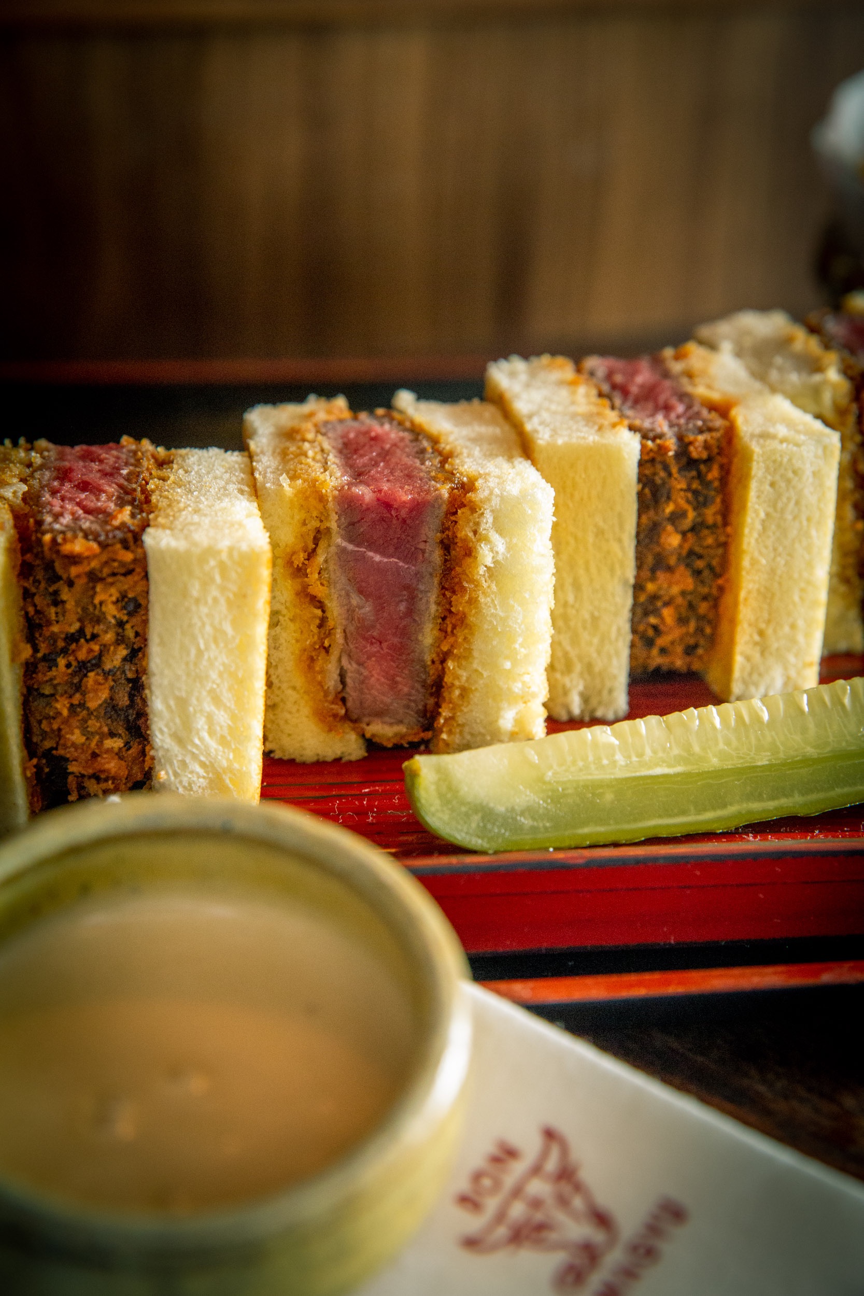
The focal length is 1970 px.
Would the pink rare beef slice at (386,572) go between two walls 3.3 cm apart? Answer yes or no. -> Yes
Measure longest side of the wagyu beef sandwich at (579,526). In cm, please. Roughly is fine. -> Roughly 5 cm
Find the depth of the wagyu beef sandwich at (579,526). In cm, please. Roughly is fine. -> Roughly 27 cm
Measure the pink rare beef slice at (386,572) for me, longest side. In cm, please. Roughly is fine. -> Roughly 4 cm
